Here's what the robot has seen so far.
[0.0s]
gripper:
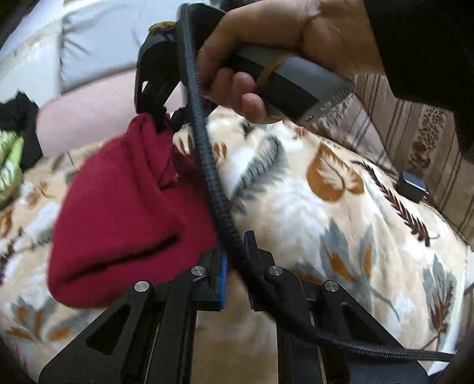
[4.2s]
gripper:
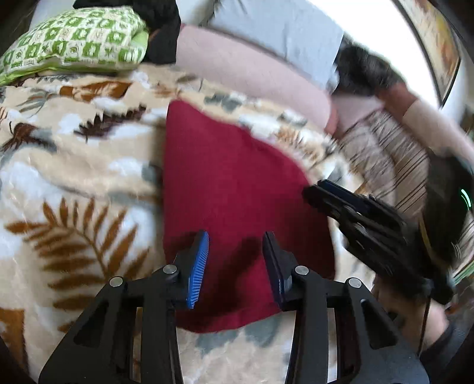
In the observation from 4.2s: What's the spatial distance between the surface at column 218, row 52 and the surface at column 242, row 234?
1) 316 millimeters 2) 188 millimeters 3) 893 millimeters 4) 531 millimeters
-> 4)
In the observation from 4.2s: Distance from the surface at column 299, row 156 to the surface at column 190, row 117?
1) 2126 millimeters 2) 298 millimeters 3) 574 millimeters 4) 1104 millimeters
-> 2)
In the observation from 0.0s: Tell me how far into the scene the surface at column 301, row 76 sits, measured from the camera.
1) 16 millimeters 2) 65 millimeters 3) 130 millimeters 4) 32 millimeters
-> 2)
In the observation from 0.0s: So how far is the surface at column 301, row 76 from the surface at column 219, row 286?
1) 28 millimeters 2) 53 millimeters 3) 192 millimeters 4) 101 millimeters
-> 4)
